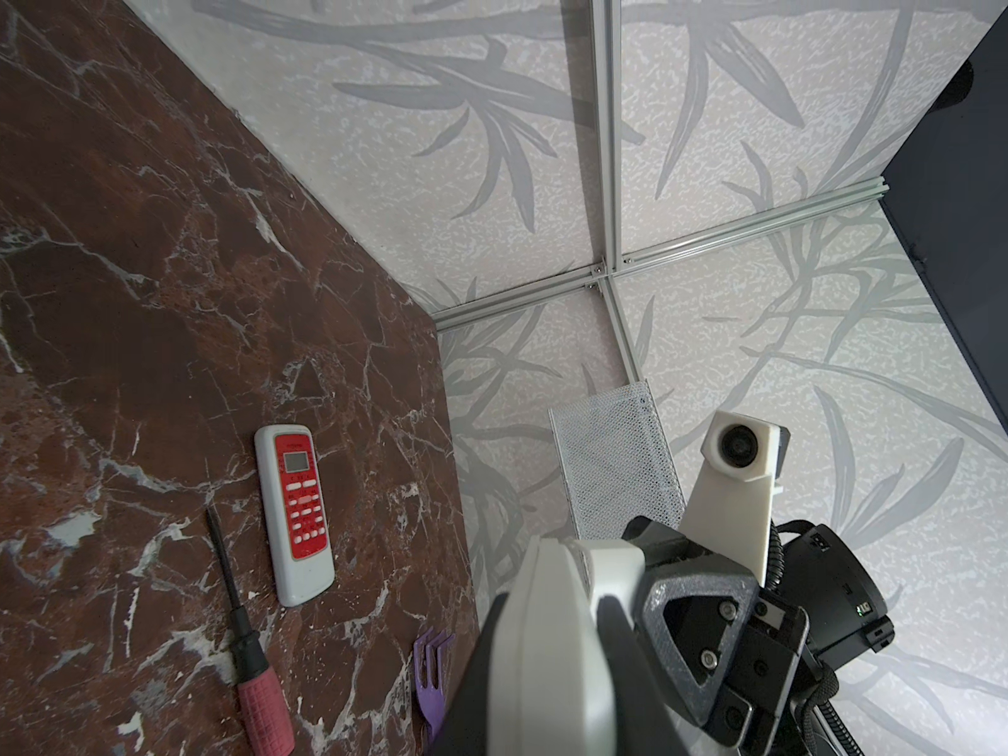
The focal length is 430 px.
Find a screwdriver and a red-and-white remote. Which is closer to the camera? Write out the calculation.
Screwdriver: pixel (264, 707), depth ≈ 27.5 cm
Red-and-white remote: pixel (290, 481), depth ≈ 34.6 cm
Comparison: 27.5 < 34.6
Closer to the camera: screwdriver
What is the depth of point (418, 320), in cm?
77.2
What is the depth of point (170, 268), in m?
0.31
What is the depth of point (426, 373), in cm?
75.3
